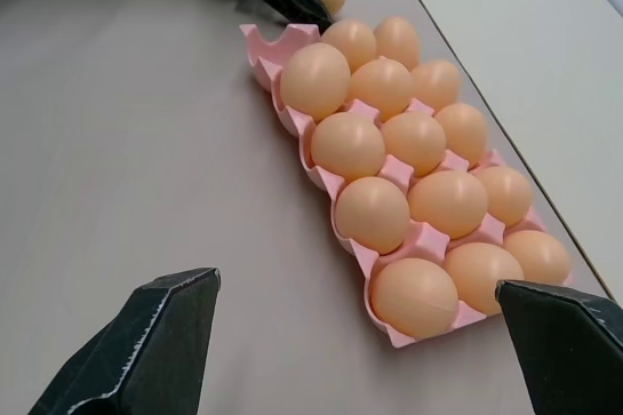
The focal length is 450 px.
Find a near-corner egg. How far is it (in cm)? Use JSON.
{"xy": [476, 266], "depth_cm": 22.5}
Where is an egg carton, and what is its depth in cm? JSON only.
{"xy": [428, 244], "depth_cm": 23.4}
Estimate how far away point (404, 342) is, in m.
0.21
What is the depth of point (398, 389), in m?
0.22
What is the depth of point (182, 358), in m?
0.08
